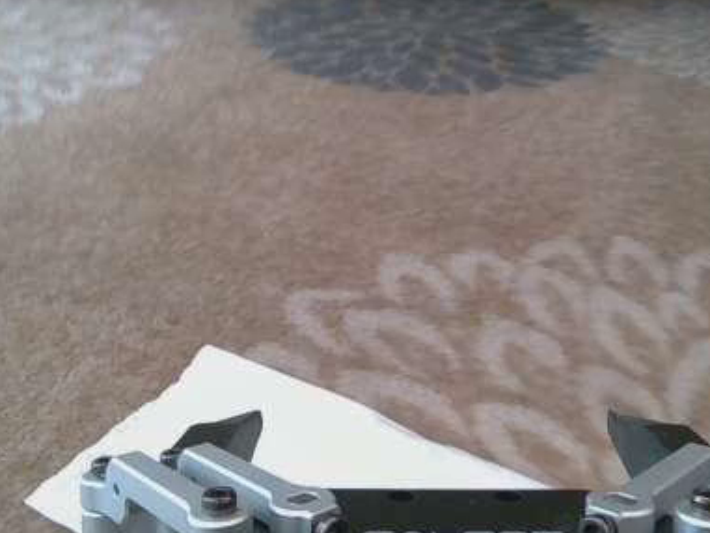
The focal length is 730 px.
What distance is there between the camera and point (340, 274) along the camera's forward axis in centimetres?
39.8

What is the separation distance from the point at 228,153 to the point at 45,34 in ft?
1.082

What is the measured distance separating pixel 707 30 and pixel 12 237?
715 mm

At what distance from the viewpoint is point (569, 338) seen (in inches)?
13.95

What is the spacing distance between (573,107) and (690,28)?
0.294 metres

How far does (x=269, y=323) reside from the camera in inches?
14.37

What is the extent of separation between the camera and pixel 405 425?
30.9cm

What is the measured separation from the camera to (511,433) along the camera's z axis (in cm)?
30.5

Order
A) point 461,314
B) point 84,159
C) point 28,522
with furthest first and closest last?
point 84,159
point 461,314
point 28,522

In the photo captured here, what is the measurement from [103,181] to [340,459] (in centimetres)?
27.8

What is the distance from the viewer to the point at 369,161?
1.665ft

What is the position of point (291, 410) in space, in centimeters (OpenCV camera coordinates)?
(-2.7, 6.2, 31.7)

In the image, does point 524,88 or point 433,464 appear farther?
point 524,88

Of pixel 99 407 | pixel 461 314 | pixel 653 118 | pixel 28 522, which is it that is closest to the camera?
pixel 28 522

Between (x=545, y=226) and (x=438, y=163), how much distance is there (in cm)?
10.2

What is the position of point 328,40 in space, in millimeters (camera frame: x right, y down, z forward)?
(-25, -224, 721)

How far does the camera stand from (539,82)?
2.073 ft

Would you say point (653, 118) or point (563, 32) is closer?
point (653, 118)

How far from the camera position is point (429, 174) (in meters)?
0.492

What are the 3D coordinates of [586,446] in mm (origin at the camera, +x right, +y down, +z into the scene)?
(96, 75, 299)

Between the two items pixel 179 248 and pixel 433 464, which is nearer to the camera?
pixel 433 464

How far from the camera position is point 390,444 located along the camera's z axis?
0.984 feet

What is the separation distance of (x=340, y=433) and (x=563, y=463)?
93 mm
